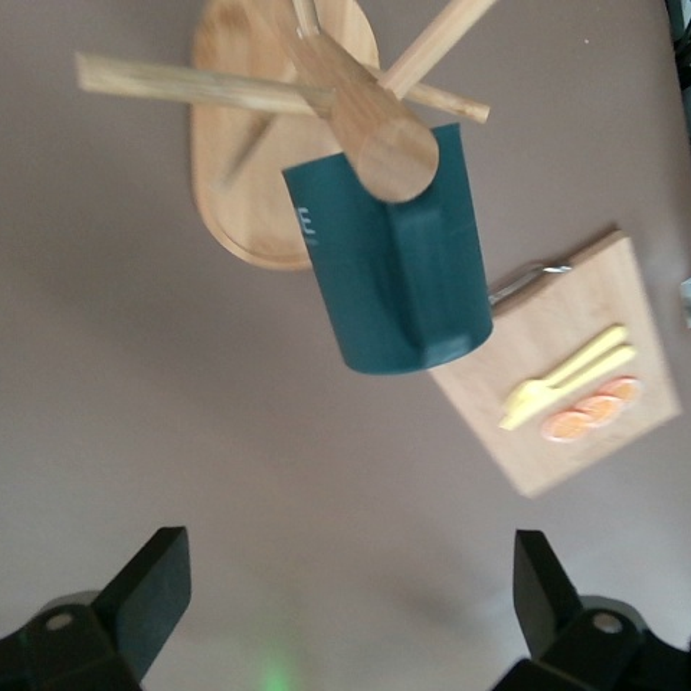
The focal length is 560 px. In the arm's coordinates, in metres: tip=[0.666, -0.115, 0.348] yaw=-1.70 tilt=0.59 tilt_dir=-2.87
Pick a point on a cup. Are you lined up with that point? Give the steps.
Cup: pixel (396, 275)
Spot straight below the gripper: (257, 186)
Gap right in the picture ≈ 0.034 m
Gap up in the picture ≈ 0.056 m (measured parallel to the ground, though from here the point appears below the landing spot)
Picture right, in the arm's axes = (cos(yaw), sin(yaw)) = (cos(-1.70), sin(-1.70)) = (-0.129, -0.992)
Picture up, in the arm's axes = (-sin(yaw), cos(yaw)) = (0.992, -0.129)
Move = gap right * picture right + gap up * picture up = 0.034 * (-0.129, -0.992) + 0.056 * (0.992, -0.129) = (0.051, -0.041) m
Goal = tip + move = (0.666, -0.115) + (0.051, -0.041) = (0.717, -0.156) m
Length of the move = sqrt(0.051^2 + (-0.041)^2) = 0.065 m
Lined up (within 0.02 m)? 0.065 >= 0.02, so no
